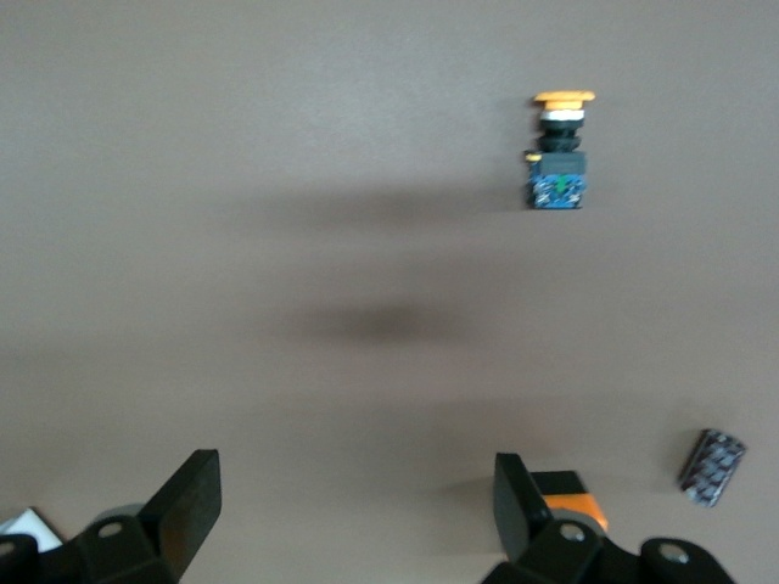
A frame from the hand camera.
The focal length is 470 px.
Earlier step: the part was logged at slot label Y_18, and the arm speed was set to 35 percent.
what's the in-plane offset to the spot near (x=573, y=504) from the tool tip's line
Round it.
Right by 17 centimetres / down by 14 centimetres.
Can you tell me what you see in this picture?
Two black gripper fingers reach in over a plain grey surface, with a yellow-topped push-button-like part with a blue base near the top right, a small dark patterned block at the lower right, and partly hidden orange-and-black and white objects near the fingers.
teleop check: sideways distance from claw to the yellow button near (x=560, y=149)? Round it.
Right by 13 centimetres.
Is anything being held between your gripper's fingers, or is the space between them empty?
Empty, nothing held
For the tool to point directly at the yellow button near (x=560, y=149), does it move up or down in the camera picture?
Up.
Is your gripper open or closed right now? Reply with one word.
Open
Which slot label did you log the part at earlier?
I logged the part at slot label Y_18.
